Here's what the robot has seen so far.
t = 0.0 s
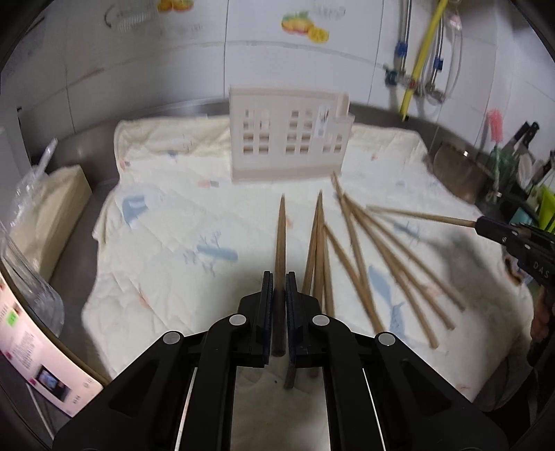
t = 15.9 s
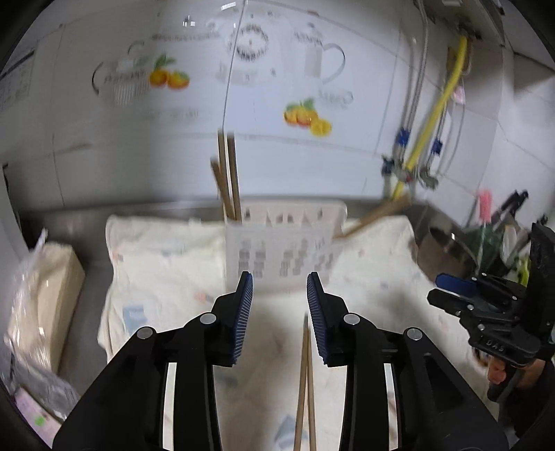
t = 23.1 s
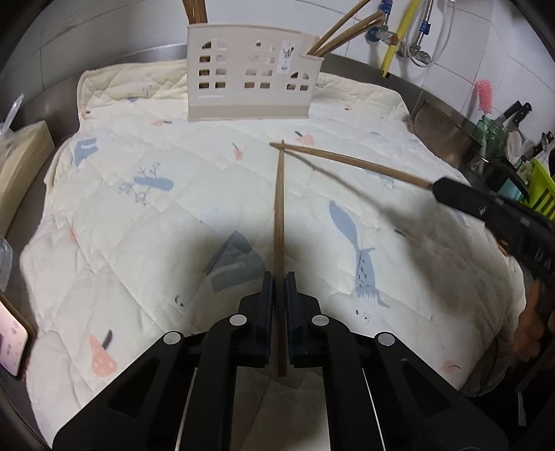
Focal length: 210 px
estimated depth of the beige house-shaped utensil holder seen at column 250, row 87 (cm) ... 24.6
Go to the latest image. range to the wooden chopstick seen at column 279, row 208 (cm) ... 17.5
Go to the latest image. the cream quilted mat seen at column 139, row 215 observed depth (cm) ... 14.9
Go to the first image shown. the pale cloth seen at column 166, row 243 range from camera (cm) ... 22.3
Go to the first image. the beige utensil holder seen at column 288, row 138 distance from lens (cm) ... 28.9
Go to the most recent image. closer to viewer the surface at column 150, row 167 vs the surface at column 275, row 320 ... surface at column 275, row 320
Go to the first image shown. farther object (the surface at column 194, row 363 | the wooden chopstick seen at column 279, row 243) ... wooden chopstick seen at column 279, row 243
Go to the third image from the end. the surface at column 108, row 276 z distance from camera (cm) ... 17.6
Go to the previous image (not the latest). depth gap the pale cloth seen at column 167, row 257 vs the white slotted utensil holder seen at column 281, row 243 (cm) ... 5.4
